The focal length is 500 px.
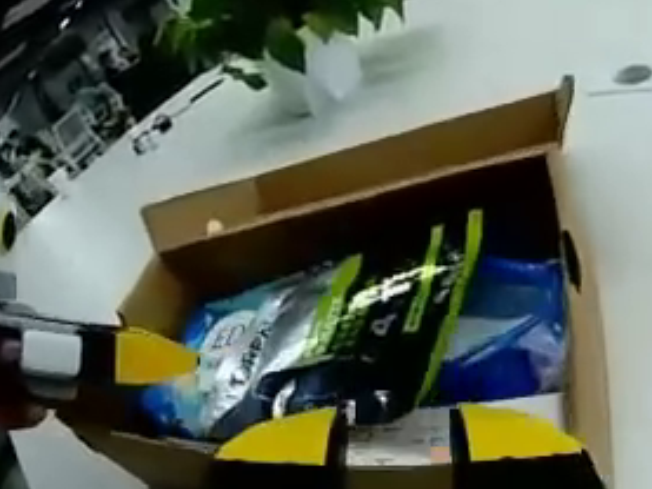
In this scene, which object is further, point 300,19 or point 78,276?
point 78,276

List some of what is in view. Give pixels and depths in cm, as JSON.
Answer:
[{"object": "potted plant", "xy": [276, 3], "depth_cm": 58.1}]

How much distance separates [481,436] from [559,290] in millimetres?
126

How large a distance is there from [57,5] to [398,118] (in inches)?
240.49

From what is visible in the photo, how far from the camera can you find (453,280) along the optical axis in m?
0.212

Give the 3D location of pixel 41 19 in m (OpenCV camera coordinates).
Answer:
(-3.564, -2.560, 4.856)

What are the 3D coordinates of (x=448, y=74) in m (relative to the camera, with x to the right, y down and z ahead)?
(0.153, -0.217, 0.590)

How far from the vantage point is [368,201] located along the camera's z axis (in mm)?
271

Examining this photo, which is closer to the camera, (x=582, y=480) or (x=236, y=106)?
(x=582, y=480)

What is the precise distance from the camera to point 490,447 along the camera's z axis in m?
0.087

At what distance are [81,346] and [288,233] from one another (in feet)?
0.466

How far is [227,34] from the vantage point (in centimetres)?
60.7

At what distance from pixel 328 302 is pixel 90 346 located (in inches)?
5.00

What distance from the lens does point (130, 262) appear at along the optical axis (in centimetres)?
65.2

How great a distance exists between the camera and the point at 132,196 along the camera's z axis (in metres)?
0.923

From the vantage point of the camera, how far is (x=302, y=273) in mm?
317

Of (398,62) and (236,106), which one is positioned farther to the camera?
(236,106)

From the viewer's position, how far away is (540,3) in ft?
2.100
